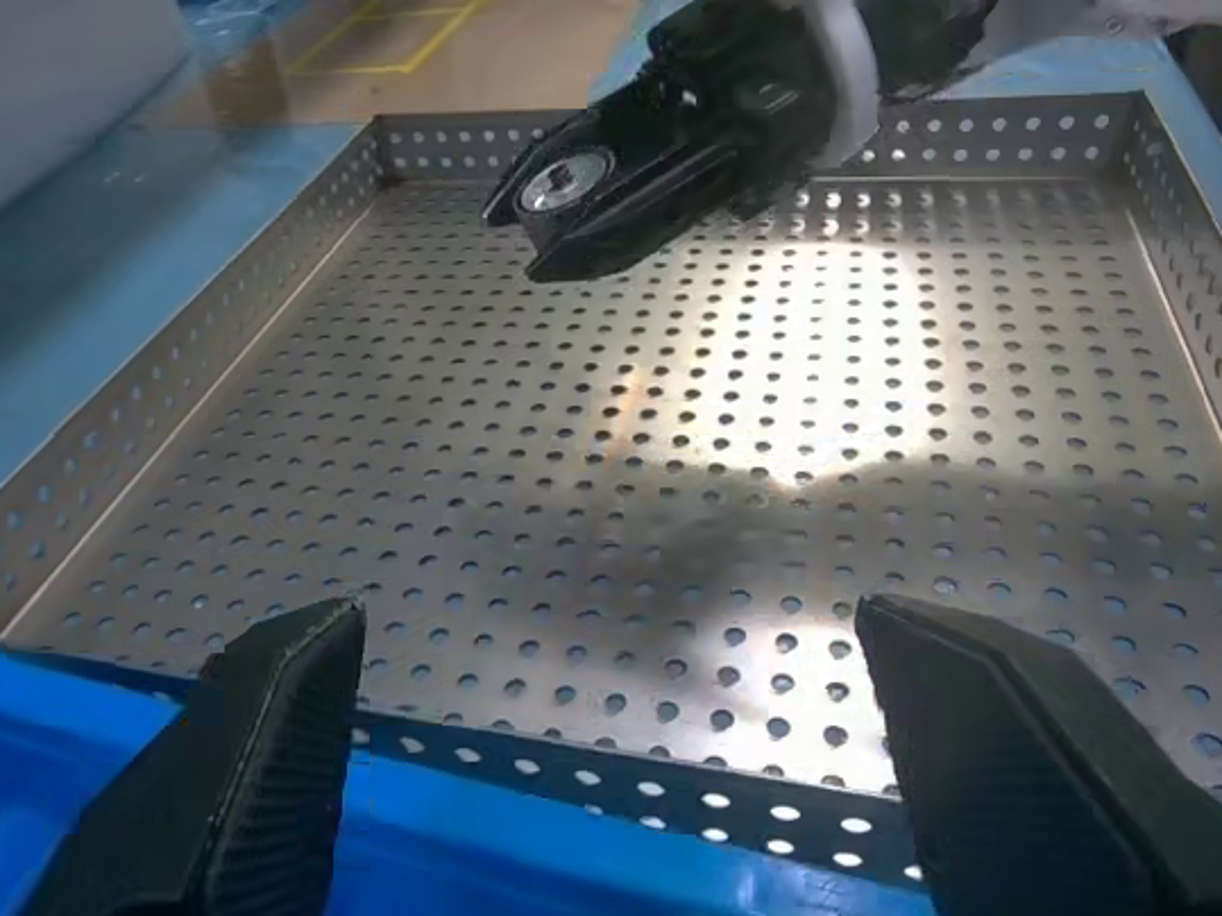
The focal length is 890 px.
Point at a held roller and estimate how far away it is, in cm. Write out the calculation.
Pixel: (570, 184)
Edge pixels: (518, 212), (609, 152)
Size in the image = sqrt((609 - 518)**2 + (212 - 152)**2) = 109 px
Real size ~ 3.5 cm
Depth = focal length * real size / size in the image = 890 * 3.5 / 109 = 28.6 cm
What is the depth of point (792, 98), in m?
0.253
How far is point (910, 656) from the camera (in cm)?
9.2
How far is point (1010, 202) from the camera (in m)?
0.419
